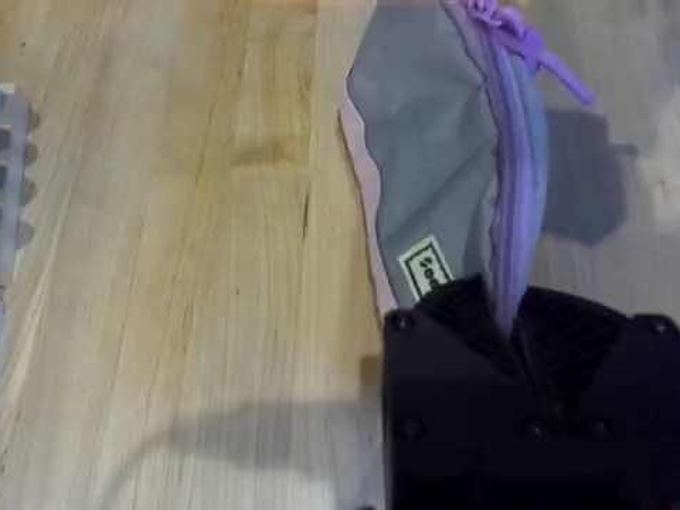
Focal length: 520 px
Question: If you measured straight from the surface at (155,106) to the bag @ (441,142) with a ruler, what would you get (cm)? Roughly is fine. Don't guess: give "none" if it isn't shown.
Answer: about 20 cm

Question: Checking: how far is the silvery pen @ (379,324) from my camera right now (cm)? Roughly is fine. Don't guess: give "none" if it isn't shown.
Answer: none

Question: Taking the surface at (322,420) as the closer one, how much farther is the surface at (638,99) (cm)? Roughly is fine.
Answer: about 6 cm

